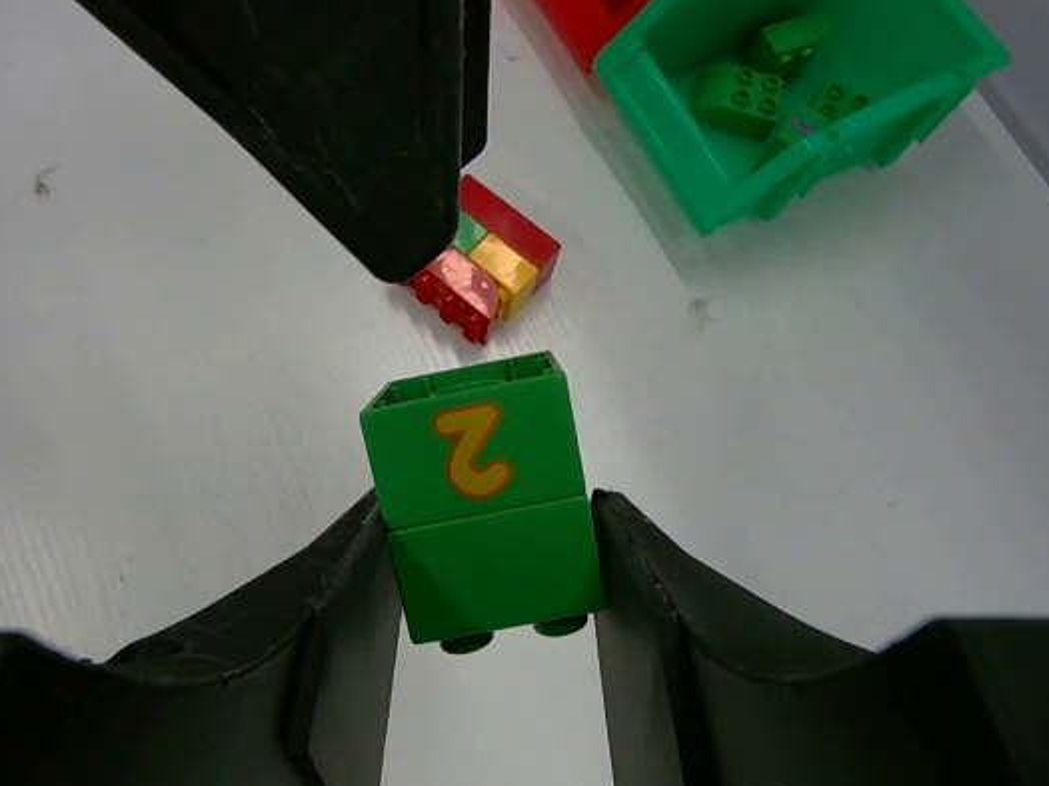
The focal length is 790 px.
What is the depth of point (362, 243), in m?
0.102
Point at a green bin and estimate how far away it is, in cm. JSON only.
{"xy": [906, 47], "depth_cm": 43.9}
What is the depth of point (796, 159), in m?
0.375
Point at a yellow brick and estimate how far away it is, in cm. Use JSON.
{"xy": [496, 259], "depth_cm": 39.0}
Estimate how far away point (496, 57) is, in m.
0.475
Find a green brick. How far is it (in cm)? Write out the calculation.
Pixel: (506, 569)
Edge pixels: (400, 590), (596, 552)
Size in pixels = √((596 − 400)² + (590 − 552)²) = 200 px
True size ≈ 3.1 cm
Distance = focal length × true size ÷ size in pixels = 790 × 3.1 ÷ 200 = 12.2 cm
